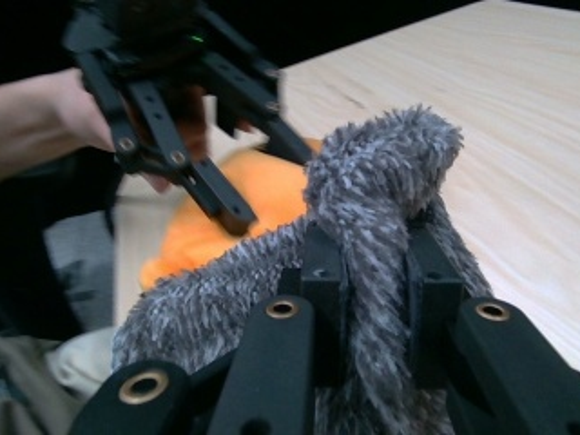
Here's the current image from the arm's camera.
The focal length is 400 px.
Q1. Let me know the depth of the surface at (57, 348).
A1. 38.0 centimetres

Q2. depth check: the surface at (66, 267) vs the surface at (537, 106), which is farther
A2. the surface at (66, 267)

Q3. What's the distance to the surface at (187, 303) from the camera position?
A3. 9.0 centimetres

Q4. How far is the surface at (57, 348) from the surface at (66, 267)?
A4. 136.1 centimetres

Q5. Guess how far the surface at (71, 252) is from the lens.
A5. 165.3 centimetres

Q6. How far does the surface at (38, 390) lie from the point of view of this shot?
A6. 31.2 centimetres

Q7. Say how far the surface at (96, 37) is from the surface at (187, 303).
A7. 16.6 centimetres

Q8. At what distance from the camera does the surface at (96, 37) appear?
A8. 19.7 centimetres

